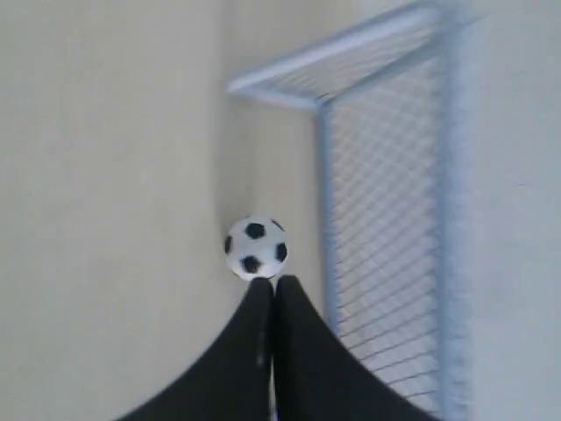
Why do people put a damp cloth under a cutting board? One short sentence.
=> It keeps the board from sliding around while you cut.
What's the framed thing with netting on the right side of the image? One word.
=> Goal
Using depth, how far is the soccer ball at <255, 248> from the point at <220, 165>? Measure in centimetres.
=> 4.9
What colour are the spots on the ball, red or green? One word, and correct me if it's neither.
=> Black
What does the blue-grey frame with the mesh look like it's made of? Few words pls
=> Probably plastic
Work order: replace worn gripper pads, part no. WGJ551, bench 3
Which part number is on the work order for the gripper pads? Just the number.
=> WGJ551
